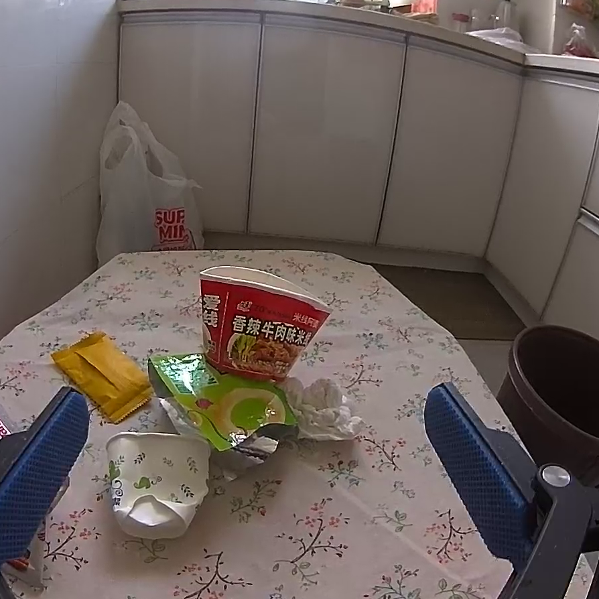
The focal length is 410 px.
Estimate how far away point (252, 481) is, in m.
0.33
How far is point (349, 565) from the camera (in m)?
0.25
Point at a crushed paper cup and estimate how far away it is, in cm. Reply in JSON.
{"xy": [158, 472], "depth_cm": 29.4}
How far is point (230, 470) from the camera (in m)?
0.34
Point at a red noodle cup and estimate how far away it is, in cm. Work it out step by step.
Location: (258, 320)
Edges: (201, 312), (313, 337)
Size in pixels = √((313 − 201)² + (337 − 312)²) = 115 px
Real size ≈ 11.1 cm
Depth = focal length × real size / size in pixels = 410 × 11.1 / 115 = 39.6 cm
